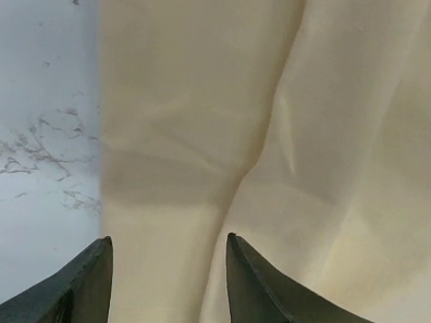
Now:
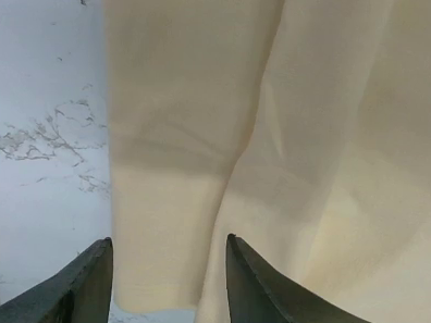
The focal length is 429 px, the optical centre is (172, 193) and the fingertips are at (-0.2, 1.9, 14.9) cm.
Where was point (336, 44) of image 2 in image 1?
[362, 55]
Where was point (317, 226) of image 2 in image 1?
[329, 249]
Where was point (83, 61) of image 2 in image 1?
[73, 66]
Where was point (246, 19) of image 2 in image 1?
[260, 25]
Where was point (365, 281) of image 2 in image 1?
[374, 303]
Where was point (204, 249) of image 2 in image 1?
[203, 271]
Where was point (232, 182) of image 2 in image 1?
[237, 200]
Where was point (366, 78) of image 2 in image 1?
[393, 93]
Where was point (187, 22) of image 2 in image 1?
[194, 26]
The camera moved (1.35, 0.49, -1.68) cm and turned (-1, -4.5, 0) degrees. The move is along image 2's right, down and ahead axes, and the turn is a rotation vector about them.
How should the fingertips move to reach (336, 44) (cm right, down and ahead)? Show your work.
Same point in image 1: (362, 55)
Lens distortion: small
Corrected for the turn = (362, 55) rotated by (1, 4.5, 0) degrees = (405, 41)
Disparity in x = 405 - 336 = 69 px
Pixels from centre = 405 - 172 = 233 px
Depth = (focal length * move right - pixels from centre * move ahead) / disparity = (429 * 1.35 - 233 * (-1.68)) / 69 = (579.15 - (-391.44)) / 69 = 970.59 / 69 = 14.1 cm
Right of the camera: about 5.5 cm
Down from the camera: about -5.0 cm
From the fingertips = (right, down, depth) - fingertips = (5.5, -5.0, 14.1) - (-0.2, 1.9, 14.9) = (5.7, -6.9, -0.8) cm
Between the fingers? no
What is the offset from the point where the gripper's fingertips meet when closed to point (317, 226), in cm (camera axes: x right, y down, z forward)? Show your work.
Same point in image 1: (329, 249)
Lens distortion: small
Corrected for the turn = (329, 249) rotated by (1, 4.5, 0) degrees = (368, 243)
Disparity in x = 368 - 317 = 51 px
Pixels from centre = 368 - 172 = 196 px
Depth = (focal length * move right - pixels from centre * move ahead) / disparity = (429 * 1.35 - 196 * (-1.68)) / 51 = (579.15 - (-329.28)) / 51 = 908.43 / 51 = 17.8 cm
Right of the camera = (x - centre x) * depth / focal length = (317 - 172) * 17.8 / 429 = 6.0 cm
Down from the camera = (y - centre y) * depth / focal length = (226 - 193) * 17.8 / 429 = 1.4 cm
From the fingertips = (right, down, depth) - fingertips = (6.0, 1.4, 17.8) - (-0.2, 1.9, 14.9) = (6.2, -0.5, 2.9) cm
Between the fingers? no
